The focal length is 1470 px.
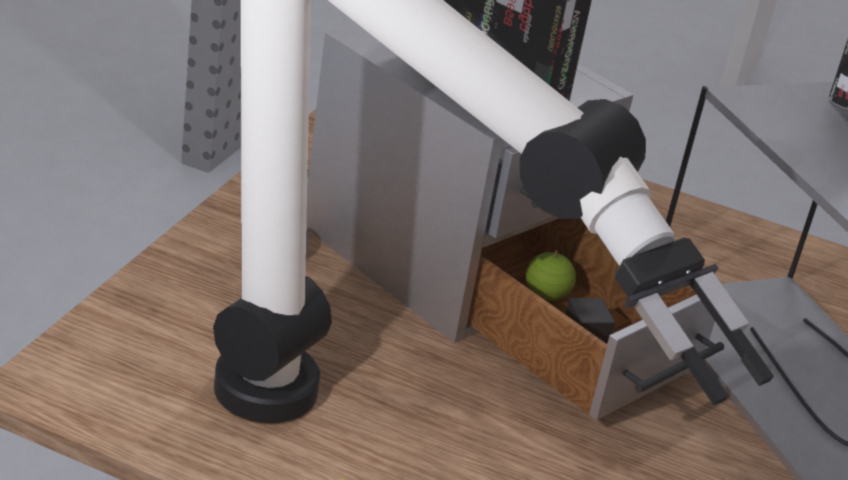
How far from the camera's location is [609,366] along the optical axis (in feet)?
5.568

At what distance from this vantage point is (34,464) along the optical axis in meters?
2.692

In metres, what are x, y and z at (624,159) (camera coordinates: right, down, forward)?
(0.198, -0.079, 1.453)

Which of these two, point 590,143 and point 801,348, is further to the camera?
point 801,348

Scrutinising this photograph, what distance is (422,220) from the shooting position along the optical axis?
1839 mm

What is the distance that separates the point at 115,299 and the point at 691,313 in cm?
70.9

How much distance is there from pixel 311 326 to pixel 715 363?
1.809ft

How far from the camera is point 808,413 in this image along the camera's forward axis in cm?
182.1

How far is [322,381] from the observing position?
1.756 metres

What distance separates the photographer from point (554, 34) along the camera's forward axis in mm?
1719

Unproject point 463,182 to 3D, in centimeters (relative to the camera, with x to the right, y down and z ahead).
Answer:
(4.7, -6.9, 176.1)

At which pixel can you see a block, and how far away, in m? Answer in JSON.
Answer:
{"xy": [592, 316], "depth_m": 1.845}

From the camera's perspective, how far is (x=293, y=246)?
1592mm

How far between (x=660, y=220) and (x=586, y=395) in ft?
1.254

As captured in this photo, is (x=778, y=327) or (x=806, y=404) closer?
(x=806, y=404)

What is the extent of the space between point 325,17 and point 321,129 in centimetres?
263.6

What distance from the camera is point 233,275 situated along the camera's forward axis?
1.914m

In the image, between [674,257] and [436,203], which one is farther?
[436,203]
